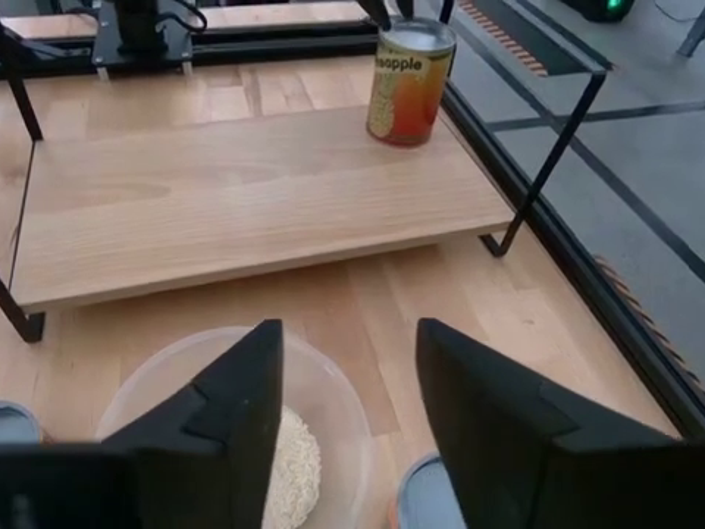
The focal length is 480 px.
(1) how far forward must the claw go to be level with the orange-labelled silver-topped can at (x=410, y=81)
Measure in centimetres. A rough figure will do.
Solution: 35
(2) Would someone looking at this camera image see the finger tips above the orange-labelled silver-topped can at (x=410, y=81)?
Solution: No
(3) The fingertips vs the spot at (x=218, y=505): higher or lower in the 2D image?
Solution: Higher
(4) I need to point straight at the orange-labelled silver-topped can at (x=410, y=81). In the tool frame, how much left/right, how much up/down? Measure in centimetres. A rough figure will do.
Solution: 7 right / 6 up
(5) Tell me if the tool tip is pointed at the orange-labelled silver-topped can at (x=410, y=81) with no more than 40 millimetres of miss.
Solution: No
